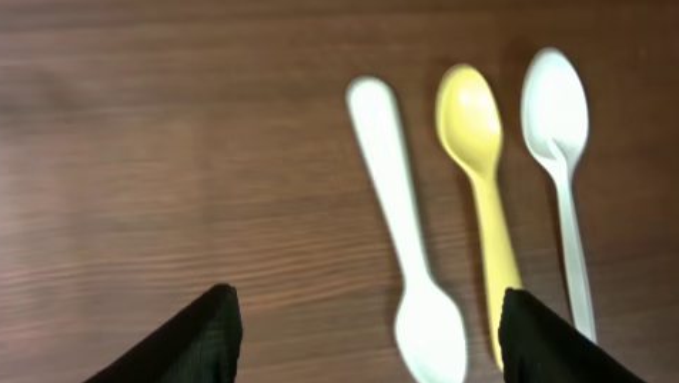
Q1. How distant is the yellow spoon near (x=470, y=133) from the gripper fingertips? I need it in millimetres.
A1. 155

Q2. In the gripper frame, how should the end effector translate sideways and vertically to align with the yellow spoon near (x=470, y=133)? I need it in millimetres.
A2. right by 50, down by 25

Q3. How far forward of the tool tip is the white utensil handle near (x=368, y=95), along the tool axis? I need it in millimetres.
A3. 154

